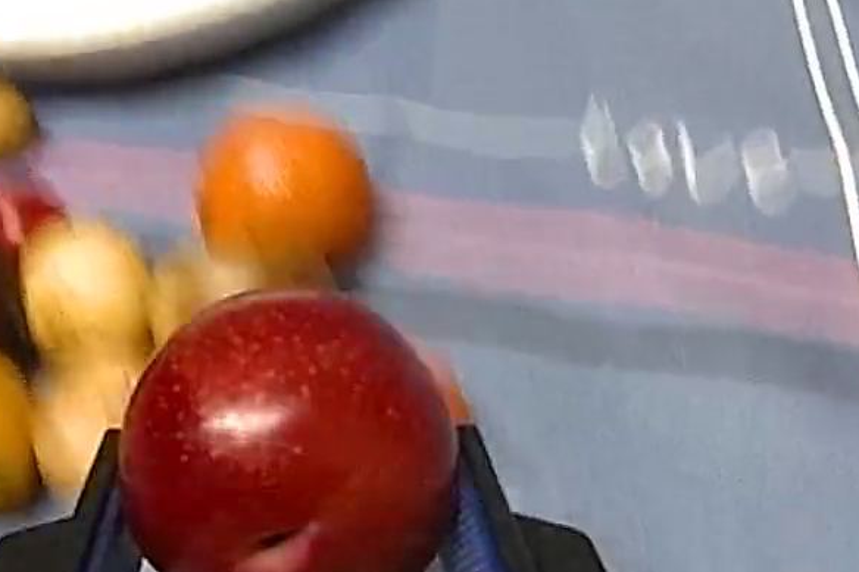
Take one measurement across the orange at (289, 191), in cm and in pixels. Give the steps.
Physical span ≈ 4.5 cm
Edge pixels: (197, 191), (372, 191)
Span in pixels = 372 − 197 = 175 px
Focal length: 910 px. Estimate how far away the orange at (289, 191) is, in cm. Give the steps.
Distance = focal length × physical span ÷ span in pixels = 910 × 4.5 ÷ 175 = 23.4 cm
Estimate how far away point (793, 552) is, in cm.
16.8
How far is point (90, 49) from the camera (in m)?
0.29
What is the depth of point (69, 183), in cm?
28.8
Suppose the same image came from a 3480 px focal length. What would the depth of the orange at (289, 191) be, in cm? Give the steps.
Distance = focal length × physical span ÷ span in pixels = 3480 × 4.5 ÷ 175 = 89.5 cm
